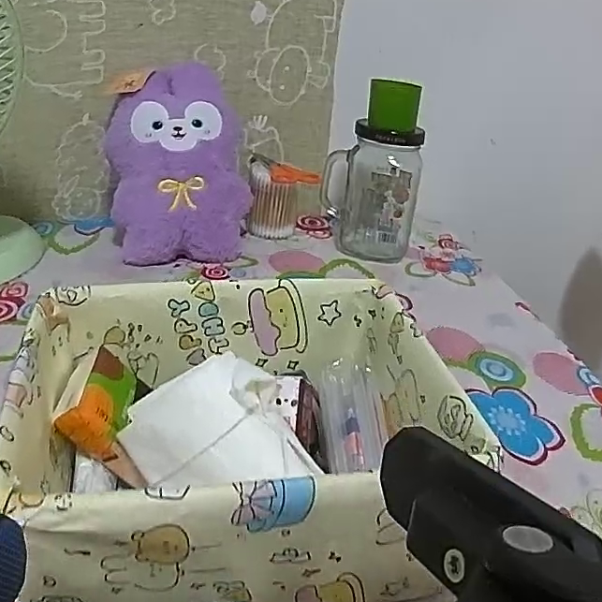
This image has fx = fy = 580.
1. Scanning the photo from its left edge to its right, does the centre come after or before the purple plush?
after
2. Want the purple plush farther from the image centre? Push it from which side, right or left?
right
